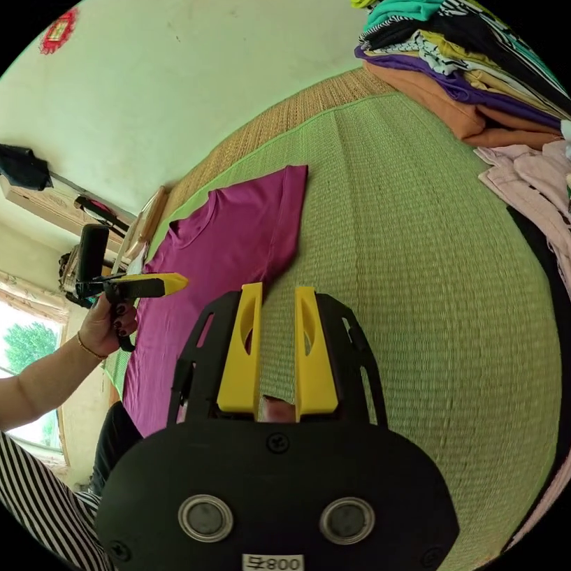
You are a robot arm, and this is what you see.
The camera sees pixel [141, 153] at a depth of 0.71m.
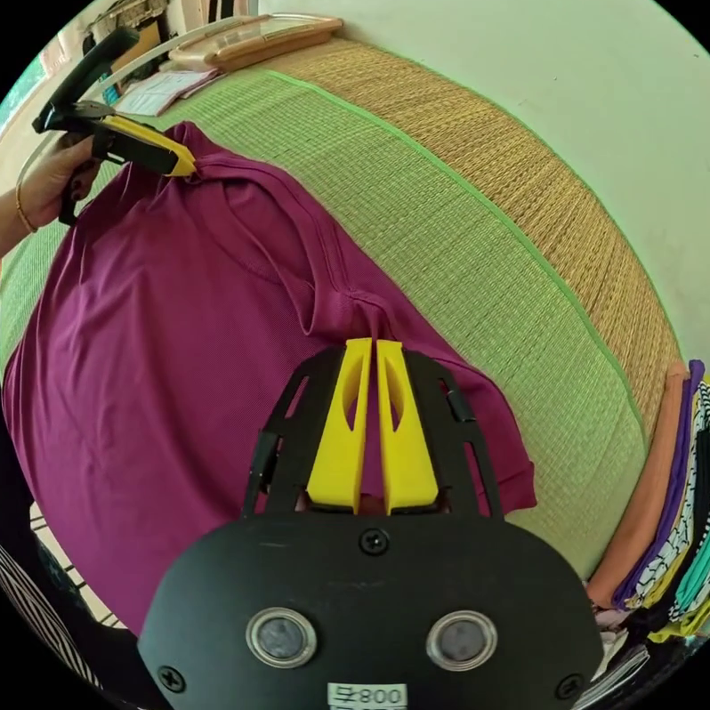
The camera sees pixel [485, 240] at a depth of 0.25m.
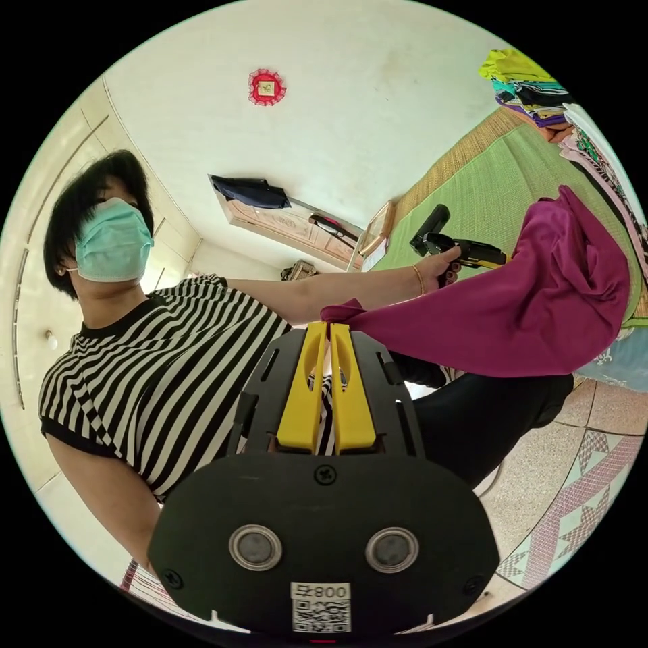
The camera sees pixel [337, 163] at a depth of 1.05m.
